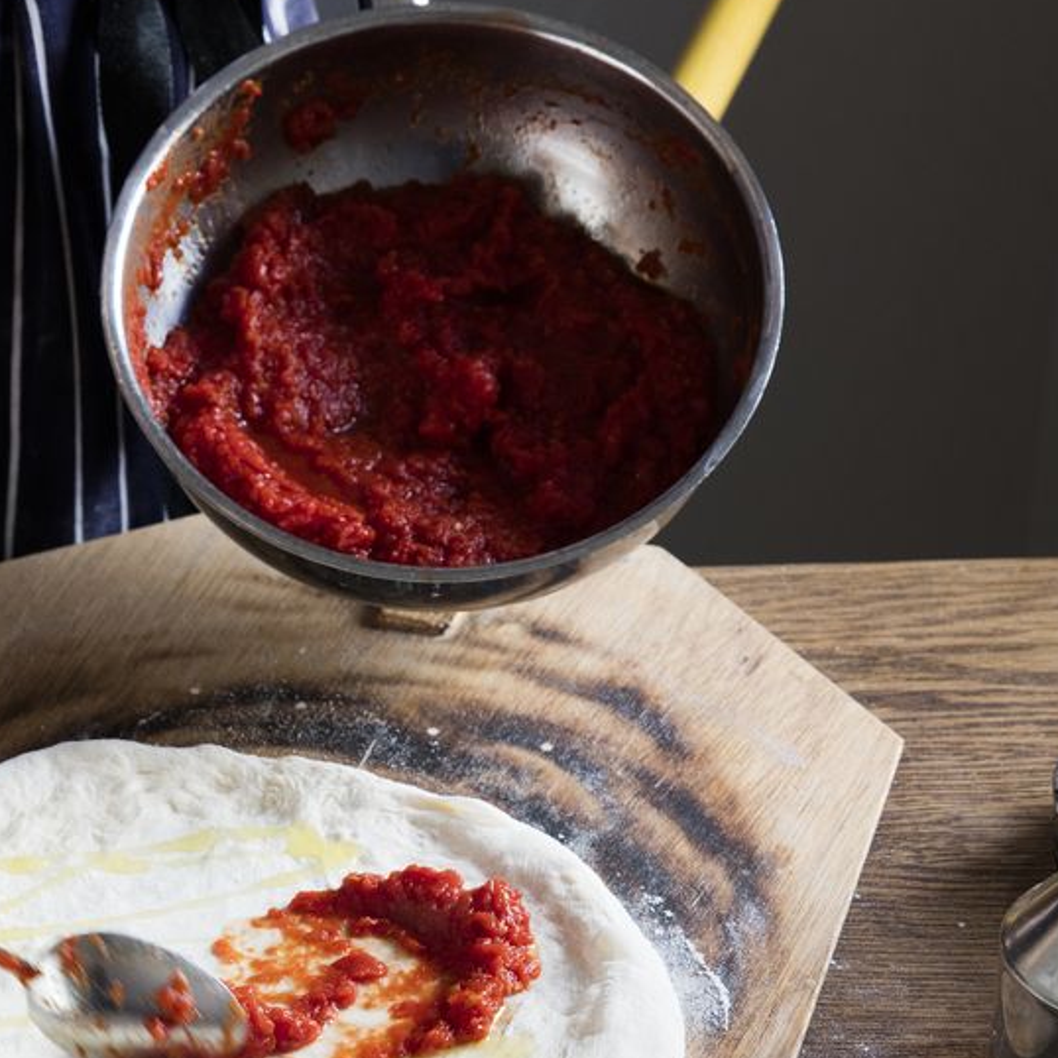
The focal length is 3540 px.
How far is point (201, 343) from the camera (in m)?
1.154
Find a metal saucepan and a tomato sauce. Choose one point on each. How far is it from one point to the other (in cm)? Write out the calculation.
Metal saucepan: at (451, 128), depth ≈ 116.0 cm
Tomato sauce: at (431, 372), depth ≈ 113.5 cm
Difference in the image plane ≈ 8.4 cm
Depth difference = 116.0 − 113.5 = 2.5 cm
Total distance = √(difference in the image plane² + depth difference²) = √(8.4² + 2.5²) = 8.8 cm
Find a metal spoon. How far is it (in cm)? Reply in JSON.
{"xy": [113, 996], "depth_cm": 103.9}
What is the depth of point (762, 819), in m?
1.126
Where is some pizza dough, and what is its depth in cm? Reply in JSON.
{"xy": [185, 872], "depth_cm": 111.1}
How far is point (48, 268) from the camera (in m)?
1.215
